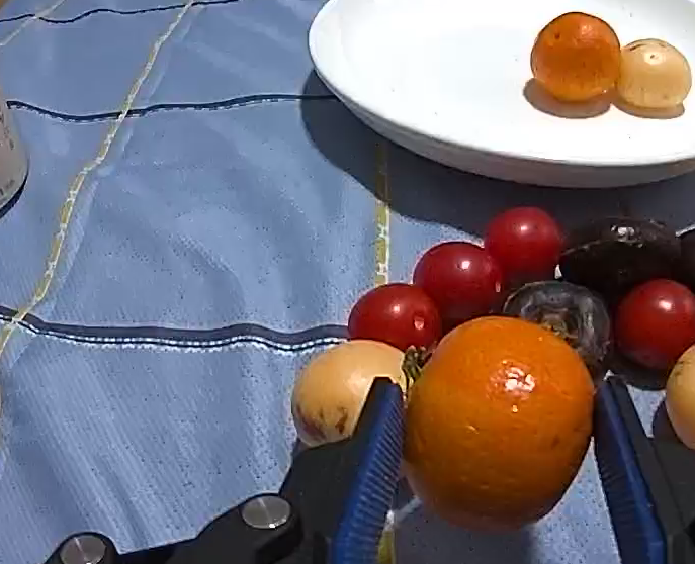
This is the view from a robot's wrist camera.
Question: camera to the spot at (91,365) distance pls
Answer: 0.223 metres.

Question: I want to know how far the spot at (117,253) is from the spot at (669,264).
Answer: 0.225 metres.

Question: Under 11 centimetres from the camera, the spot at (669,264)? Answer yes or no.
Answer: No.

